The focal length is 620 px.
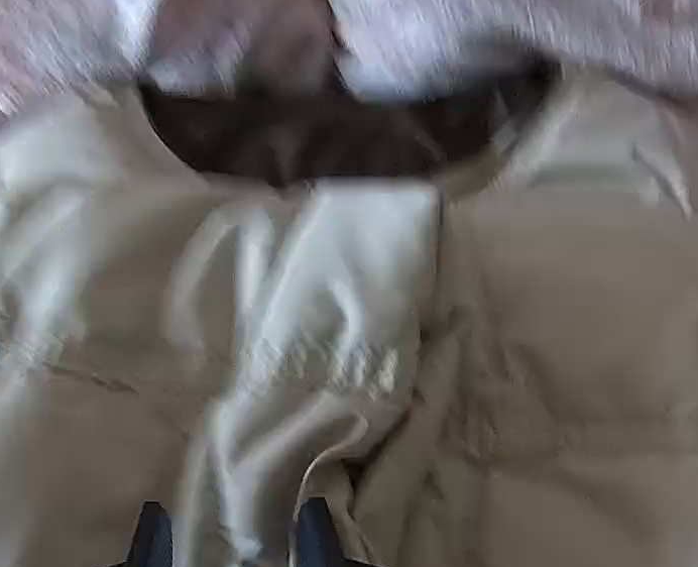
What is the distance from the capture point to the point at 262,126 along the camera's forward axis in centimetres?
26.1

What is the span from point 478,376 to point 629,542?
6.1cm

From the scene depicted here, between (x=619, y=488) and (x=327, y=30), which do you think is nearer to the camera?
(x=619, y=488)

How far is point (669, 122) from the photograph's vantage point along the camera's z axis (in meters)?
0.23

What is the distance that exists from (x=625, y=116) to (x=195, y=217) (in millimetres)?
180

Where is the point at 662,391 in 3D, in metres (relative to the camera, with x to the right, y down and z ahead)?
(0.086, 0.026, 0.152)

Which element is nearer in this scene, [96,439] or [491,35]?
[96,439]

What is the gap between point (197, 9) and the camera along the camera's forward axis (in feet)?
0.83

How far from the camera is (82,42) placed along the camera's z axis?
256 millimetres

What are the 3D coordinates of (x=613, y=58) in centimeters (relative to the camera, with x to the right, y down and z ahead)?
(11.9, -10.0, 24.4)

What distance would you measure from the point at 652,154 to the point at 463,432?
147 millimetres

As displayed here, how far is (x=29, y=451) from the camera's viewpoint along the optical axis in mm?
133

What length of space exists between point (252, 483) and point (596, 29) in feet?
0.76

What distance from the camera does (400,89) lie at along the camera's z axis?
0.27m

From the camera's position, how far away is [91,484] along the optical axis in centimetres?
13.0

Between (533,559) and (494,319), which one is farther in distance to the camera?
(494,319)

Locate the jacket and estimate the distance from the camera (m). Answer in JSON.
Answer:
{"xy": [691, 436], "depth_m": 0.143}

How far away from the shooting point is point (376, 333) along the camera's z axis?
0.462 feet
